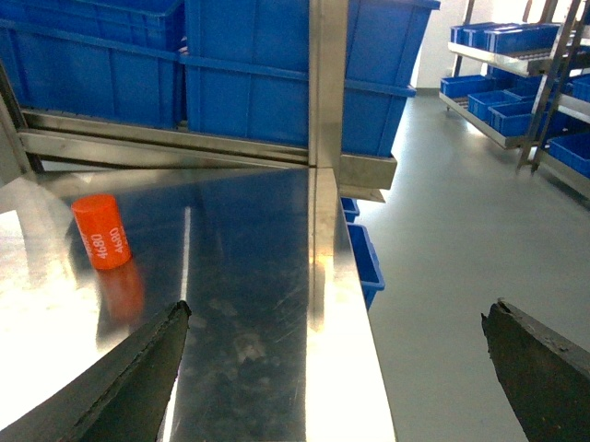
Euclidean the surface at [391, 421]–the surface at [85, 109] - 88 cm
which farther the surface at [241, 16] or the surface at [175, 366] - the surface at [241, 16]
camera range to the surface at [336, 156] - 74 cm
camera range to the surface at [85, 109] - 82 cm
distance from the surface at [175, 366] to the surface at [336, 156] - 67 cm
depth reading for the surface at [391, 421] - 29 cm
the surface at [320, 64] depth value - 65 cm
